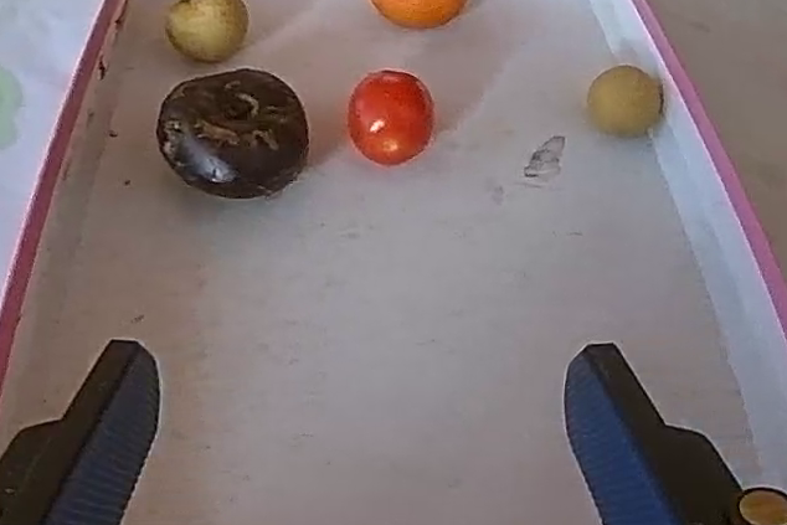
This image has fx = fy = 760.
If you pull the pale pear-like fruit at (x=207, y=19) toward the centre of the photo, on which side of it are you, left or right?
Right
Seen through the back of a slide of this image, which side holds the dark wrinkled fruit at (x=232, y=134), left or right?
Right
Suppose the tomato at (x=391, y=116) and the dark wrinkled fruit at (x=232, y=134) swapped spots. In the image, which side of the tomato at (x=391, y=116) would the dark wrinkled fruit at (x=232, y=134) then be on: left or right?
Right
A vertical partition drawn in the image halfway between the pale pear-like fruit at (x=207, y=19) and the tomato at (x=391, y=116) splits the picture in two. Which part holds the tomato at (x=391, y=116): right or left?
Right
